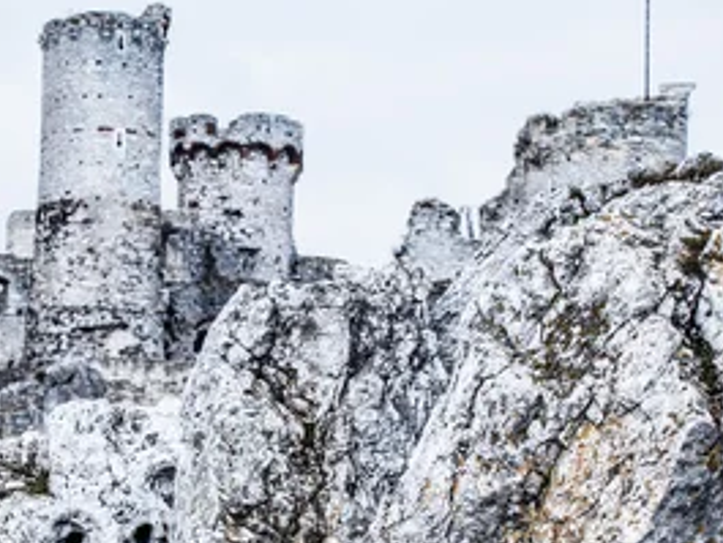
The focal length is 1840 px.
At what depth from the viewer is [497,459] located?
8479mm

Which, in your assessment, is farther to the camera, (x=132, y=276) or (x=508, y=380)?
(x=132, y=276)

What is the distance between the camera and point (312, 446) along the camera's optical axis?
32.7 ft

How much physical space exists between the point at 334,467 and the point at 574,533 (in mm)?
2075

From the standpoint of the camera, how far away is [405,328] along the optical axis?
34.5 feet

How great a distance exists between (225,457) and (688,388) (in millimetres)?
2850

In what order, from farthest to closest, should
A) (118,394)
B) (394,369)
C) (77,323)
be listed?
(77,323) → (118,394) → (394,369)

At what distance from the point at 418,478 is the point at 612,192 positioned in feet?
9.93

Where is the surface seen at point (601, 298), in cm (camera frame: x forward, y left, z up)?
(877, -113, -13)

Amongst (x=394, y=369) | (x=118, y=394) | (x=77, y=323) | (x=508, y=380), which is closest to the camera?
(x=508, y=380)

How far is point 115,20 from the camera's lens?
35.7 meters

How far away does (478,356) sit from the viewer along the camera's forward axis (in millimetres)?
8953

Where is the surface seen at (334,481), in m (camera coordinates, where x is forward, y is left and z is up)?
(9.80, 0.14, -1.12)

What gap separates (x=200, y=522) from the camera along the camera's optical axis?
32.2ft

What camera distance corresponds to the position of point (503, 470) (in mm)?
8446

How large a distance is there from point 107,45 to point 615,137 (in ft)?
53.0

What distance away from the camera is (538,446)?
8.42 m

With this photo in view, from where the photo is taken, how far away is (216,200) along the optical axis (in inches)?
1510

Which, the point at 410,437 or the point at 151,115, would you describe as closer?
the point at 410,437

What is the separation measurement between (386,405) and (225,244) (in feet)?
92.4

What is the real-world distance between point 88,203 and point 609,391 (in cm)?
2781

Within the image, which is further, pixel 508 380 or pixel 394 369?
pixel 394 369

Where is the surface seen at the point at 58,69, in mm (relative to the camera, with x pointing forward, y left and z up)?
(35519, 5869, 3919)
